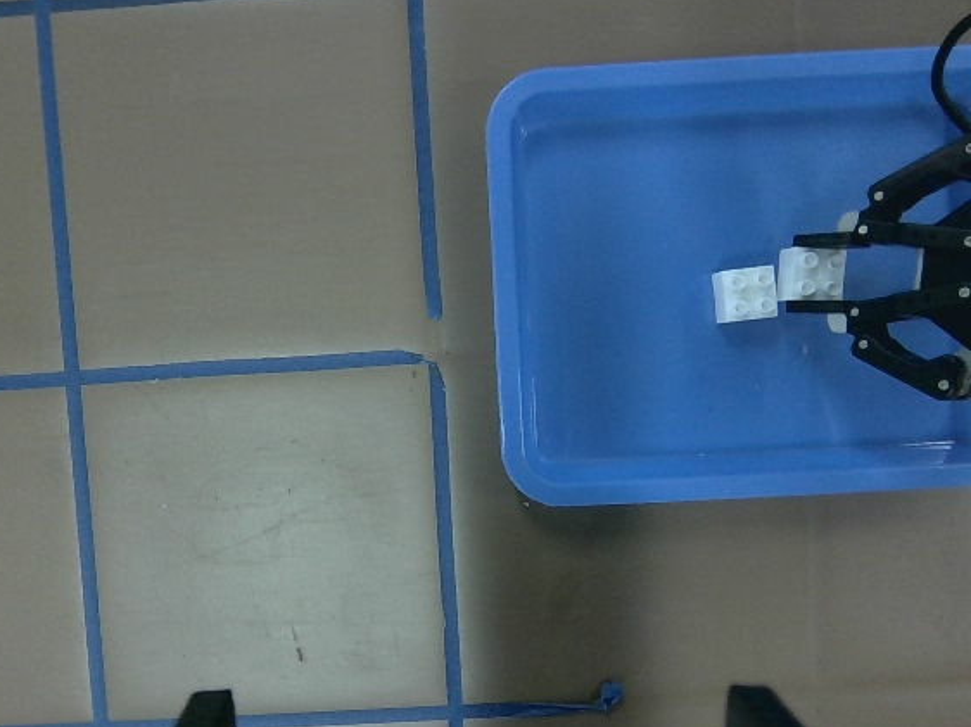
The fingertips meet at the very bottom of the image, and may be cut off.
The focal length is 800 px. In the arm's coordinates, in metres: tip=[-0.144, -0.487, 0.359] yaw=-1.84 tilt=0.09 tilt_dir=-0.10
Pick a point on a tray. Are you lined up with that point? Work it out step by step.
Tray: at (645, 425)
Going straight down, the gripper lands at: (455, 484)
Error right in the picture: about 0.125 m
Error up in the picture: about 0.037 m
Picture right, in the arm's axes = (cos(yaw), sin(yaw)) = (cos(-1.84), sin(-1.84)) = (-0.266, -0.964)
Picture up, in the arm's axes = (-sin(yaw), cos(yaw)) = (0.964, -0.266)
Move = error right * picture right + error up * picture up = 0.125 * (-0.266, -0.964) + 0.037 * (0.964, -0.266) = (0.002, -0.130) m
Target = tip + move = (-0.144, -0.487) + (0.002, -0.130) = (-0.142, -0.617) m
Length of the move = sqrt(0.002^2 + (-0.130)^2) = 0.130 m
Lined up (within 0.02 m)? 0.130 >= 0.02, so no
